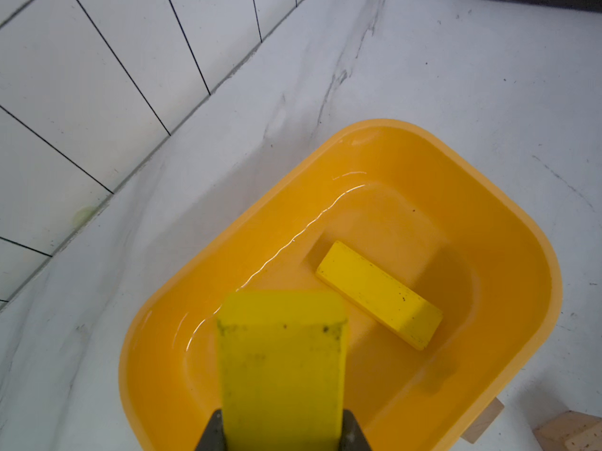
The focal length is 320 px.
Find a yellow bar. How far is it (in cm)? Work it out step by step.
Location: (282, 332)
Endpoints: (222, 409), (342, 409)
Apparent size = 342 − 222 = 120 px
True size ≈ 2.8 cm
Distance = focal length × true size / apparent size = 320 × 2.8 / 120 = 7.5 cm
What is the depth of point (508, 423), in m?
0.213
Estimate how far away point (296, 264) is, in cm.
25.1
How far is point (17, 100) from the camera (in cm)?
20.7
